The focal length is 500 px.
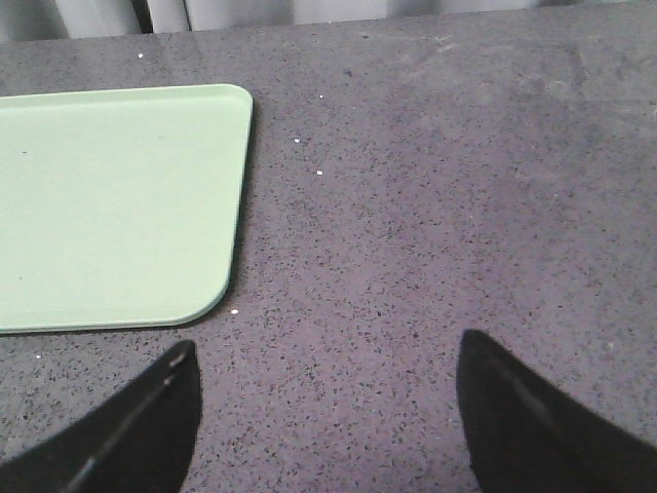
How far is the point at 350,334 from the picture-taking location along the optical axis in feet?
1.038

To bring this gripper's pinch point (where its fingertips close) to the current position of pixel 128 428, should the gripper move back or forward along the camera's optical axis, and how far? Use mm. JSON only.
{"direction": "back", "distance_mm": 39}

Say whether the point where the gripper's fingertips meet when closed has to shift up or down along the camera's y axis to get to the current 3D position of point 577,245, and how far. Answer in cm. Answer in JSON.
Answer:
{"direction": "up", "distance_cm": 2.4}

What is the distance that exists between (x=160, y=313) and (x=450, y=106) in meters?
0.311

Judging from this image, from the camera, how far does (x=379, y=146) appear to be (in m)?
0.436

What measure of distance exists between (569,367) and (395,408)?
10.4 centimetres

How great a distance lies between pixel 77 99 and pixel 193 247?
239 millimetres

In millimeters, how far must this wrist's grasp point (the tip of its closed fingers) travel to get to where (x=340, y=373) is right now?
190

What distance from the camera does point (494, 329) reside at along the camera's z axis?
0.313 metres

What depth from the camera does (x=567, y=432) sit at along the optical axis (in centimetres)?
7.3

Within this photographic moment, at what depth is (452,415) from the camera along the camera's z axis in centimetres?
28.0

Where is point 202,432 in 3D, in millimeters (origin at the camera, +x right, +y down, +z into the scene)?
(-68, 110, 282)

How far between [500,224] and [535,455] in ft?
1.013

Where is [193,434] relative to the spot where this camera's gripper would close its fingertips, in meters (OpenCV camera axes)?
(-0.030, 0.010, -0.011)

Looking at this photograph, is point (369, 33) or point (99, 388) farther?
point (369, 33)

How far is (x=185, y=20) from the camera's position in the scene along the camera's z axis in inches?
23.41

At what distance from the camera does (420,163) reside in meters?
0.418

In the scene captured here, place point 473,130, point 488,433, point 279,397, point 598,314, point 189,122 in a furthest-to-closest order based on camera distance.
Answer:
point 189,122 > point 473,130 > point 598,314 > point 279,397 > point 488,433

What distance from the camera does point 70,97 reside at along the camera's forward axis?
496 mm

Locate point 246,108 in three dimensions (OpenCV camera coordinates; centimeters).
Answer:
(-7.3, -11.8, 47.2)

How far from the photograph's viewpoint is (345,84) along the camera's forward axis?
0.501 metres

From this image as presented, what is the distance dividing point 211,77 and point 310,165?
179 millimetres

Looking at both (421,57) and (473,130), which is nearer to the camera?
(473,130)

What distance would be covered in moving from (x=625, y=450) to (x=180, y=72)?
0.542 meters

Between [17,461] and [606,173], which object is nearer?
[17,461]

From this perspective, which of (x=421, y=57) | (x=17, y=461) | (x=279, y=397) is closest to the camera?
(x=17, y=461)

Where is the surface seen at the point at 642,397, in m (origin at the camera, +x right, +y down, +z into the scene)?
(0.174, 0.090, 0.280)
